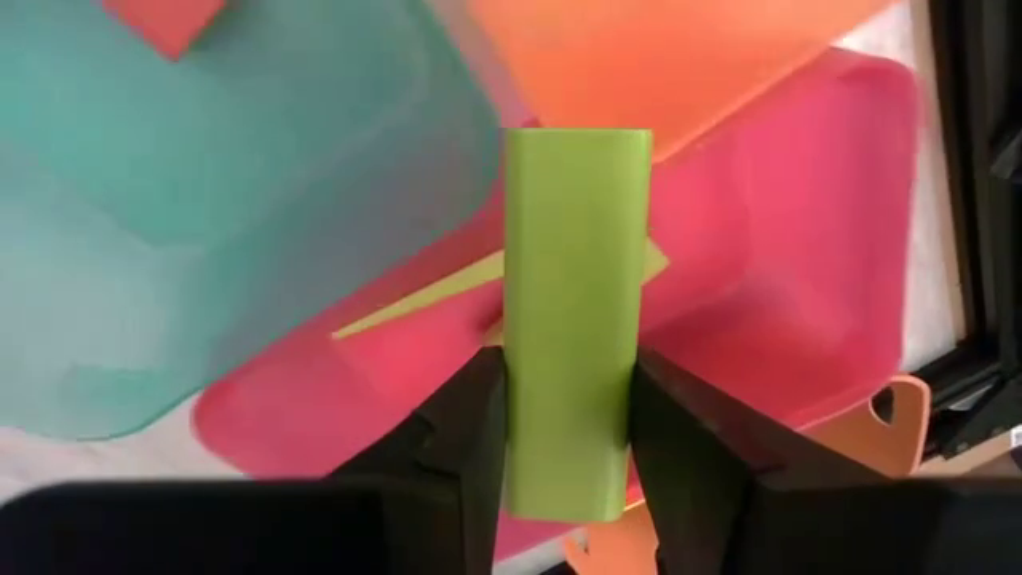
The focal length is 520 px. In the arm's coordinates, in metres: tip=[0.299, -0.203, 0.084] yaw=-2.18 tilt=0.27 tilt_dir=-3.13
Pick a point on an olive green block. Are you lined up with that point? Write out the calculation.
Olive green block: at (577, 326)
Where the gripper would land: (557, 376)
Gap right in the picture ≈ 0.001 m
Gap up in the picture ≈ 0.020 m
Picture right, in the arm's axes = (cos(yaw), sin(yaw)) = (cos(-2.18), sin(-2.18)) = (-0.572, -0.820)
Picture up, in the arm's axes = (-sin(yaw), cos(yaw)) = (0.820, -0.572)
Move = gap right · picture right + gap up · picture up = 0.001 · (-0.572, -0.820) + 0.020 · (0.820, -0.572) = (0.016, -0.012) m
Target = tip + move = (0.299, -0.203) + (0.016, -0.012) = (0.315, -0.215) m
Distance to move = √(0.016² + (-0.012)²) = 0.02000 m
Lined up (within 0.02 m)? 0.02000 ≥ 0.02, so no
